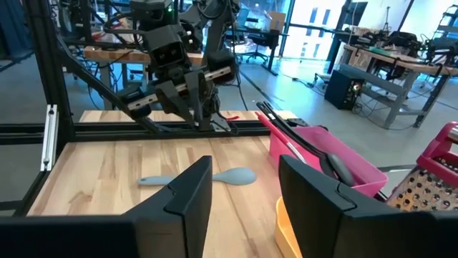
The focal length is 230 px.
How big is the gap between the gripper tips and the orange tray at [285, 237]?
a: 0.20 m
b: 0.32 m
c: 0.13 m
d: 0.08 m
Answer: b
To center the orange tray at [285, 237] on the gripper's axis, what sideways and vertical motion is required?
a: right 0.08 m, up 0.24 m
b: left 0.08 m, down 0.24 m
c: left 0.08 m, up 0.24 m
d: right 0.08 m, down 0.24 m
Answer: d
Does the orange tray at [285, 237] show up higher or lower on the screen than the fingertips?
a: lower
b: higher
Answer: a
